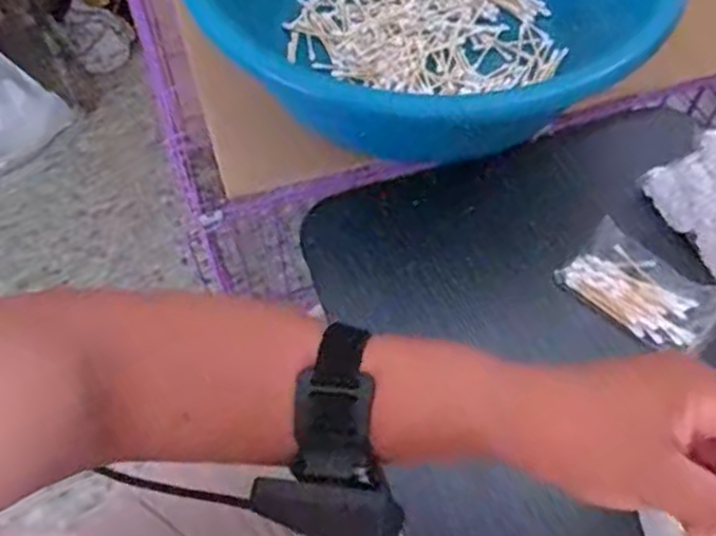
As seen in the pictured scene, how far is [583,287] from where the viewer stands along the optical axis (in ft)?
1.890

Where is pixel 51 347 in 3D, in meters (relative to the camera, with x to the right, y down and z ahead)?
(-0.136, 0.035, 0.321)

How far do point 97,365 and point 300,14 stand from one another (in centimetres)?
48.8

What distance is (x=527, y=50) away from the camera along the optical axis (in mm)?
698

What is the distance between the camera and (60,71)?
4.327ft

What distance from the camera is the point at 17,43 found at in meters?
1.293

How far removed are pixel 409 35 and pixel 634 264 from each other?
0.297 metres

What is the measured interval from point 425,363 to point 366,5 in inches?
18.96

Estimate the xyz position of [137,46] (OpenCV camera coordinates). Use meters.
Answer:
(-0.410, -0.412, 1.339)

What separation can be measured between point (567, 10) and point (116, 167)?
0.857 m

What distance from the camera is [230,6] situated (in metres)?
0.710

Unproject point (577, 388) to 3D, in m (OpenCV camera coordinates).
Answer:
(0.099, 0.054, 0.335)

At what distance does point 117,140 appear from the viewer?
1307mm

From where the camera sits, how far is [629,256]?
592 mm

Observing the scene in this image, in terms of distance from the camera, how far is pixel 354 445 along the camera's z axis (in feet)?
1.146

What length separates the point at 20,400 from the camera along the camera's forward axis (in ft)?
1.002
